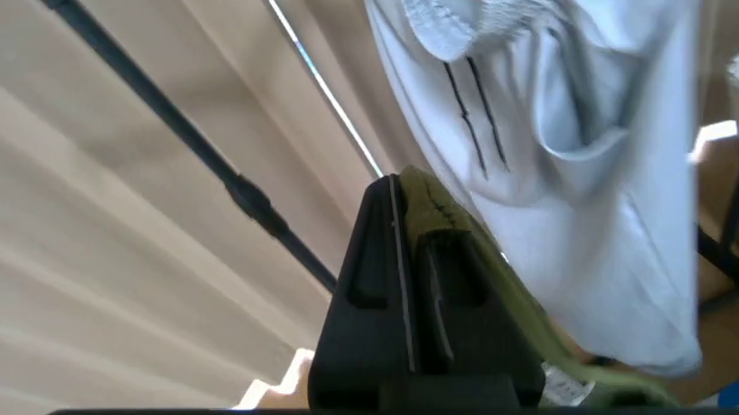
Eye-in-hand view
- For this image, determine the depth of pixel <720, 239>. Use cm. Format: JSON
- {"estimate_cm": 81.7}
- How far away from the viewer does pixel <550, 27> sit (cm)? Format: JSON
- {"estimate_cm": 25.0}
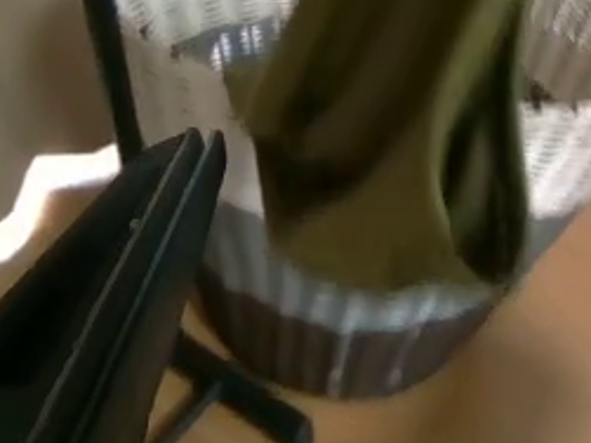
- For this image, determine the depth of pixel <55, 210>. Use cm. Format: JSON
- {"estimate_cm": 95.3}
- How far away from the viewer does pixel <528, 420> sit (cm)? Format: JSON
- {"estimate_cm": 84.1}
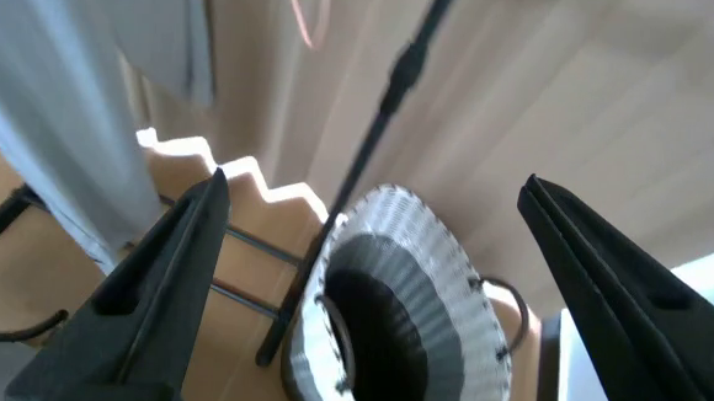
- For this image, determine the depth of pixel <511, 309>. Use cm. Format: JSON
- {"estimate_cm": 121.4}
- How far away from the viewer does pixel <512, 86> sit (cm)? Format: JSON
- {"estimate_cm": 69.5}
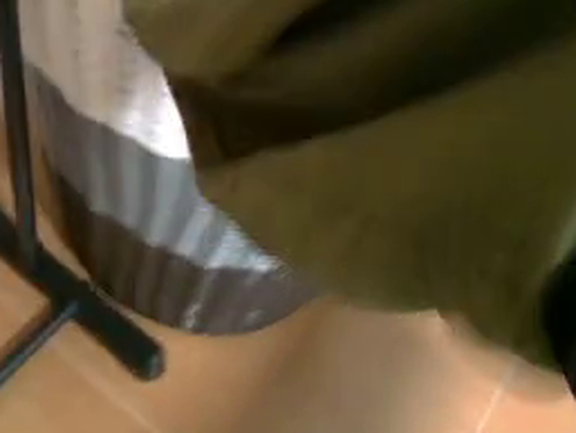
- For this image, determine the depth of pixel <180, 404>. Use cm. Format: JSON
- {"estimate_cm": 74.8}
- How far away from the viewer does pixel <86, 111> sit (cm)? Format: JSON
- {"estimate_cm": 52.2}
